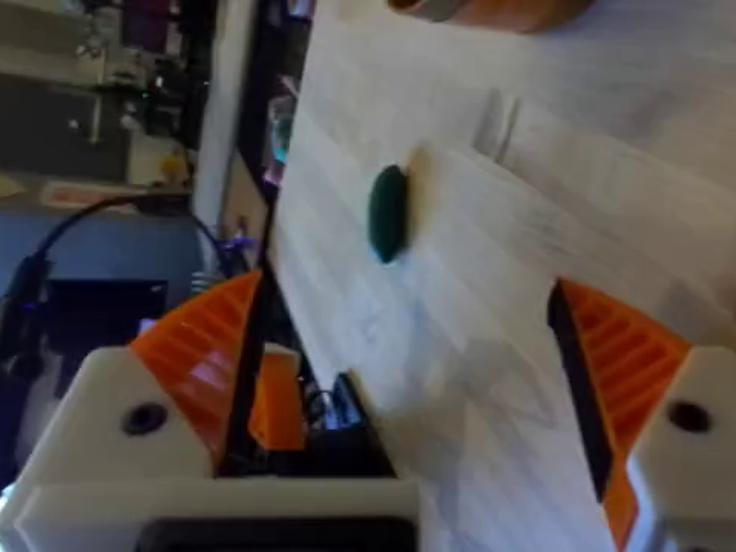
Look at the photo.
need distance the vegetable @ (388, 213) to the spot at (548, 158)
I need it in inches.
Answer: 7.7 in
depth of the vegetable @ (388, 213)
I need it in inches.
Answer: 20.2 in
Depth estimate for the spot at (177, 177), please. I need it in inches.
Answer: 220.9 in
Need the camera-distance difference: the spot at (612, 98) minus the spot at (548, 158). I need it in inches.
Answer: -1.8 in
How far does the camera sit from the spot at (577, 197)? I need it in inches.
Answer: 12.5 in
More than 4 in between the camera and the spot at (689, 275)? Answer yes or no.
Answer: yes
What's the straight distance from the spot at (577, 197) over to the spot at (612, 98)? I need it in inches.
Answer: 2.2 in
